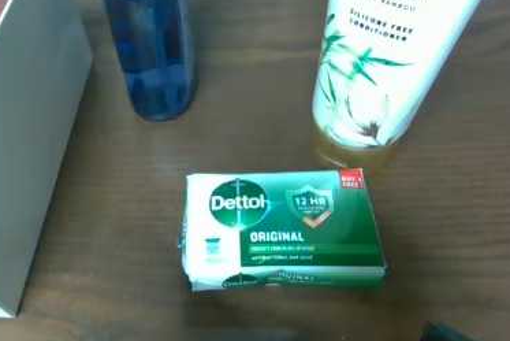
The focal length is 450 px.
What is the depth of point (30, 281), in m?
0.226
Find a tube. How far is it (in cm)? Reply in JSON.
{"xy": [398, 43], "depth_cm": 16.8}
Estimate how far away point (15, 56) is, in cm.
21.0
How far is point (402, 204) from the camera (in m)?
0.231
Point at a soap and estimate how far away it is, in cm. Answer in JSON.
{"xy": [282, 233], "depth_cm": 19.3}
